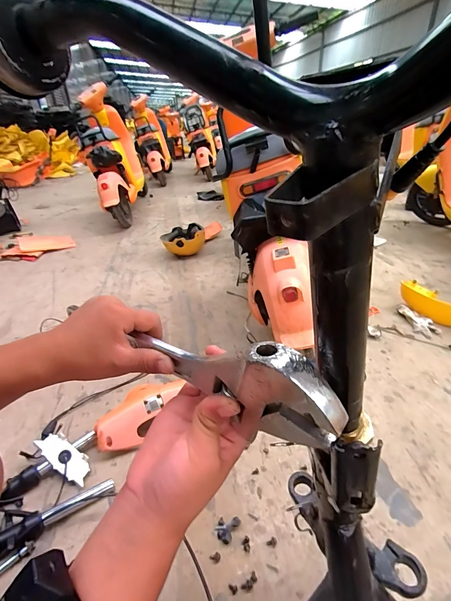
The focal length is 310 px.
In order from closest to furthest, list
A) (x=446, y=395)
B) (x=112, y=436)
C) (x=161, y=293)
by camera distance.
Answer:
(x=112, y=436) → (x=446, y=395) → (x=161, y=293)

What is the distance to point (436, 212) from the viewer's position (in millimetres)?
2320

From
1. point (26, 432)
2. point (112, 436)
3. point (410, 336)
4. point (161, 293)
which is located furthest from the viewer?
point (161, 293)

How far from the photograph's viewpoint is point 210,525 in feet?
2.218

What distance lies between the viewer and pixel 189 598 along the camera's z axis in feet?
1.902

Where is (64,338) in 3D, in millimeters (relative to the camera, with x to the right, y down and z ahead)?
(-155, 36, 296)

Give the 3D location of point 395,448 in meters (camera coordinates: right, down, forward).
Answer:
(0.440, 0.383, 0.848)

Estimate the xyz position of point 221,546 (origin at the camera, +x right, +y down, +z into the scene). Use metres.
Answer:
(-0.010, 0.490, 0.640)

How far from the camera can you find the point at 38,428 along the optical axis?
860 millimetres

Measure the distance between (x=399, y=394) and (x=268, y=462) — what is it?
46.9 centimetres

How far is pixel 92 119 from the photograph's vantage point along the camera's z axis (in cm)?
210.4

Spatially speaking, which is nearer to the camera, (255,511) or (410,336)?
(255,511)

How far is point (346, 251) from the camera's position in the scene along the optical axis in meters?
0.146

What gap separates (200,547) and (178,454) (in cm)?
55.5

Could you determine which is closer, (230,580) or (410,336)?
(230,580)

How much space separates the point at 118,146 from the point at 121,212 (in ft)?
1.511

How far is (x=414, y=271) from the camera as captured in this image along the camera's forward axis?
1.678 m

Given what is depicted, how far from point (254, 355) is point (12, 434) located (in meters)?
0.920

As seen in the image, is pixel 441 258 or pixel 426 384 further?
pixel 441 258

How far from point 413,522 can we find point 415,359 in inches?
21.70

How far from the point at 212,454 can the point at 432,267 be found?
1.852 m

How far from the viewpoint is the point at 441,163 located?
194.5 centimetres

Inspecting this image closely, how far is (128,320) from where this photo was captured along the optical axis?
30.7 cm
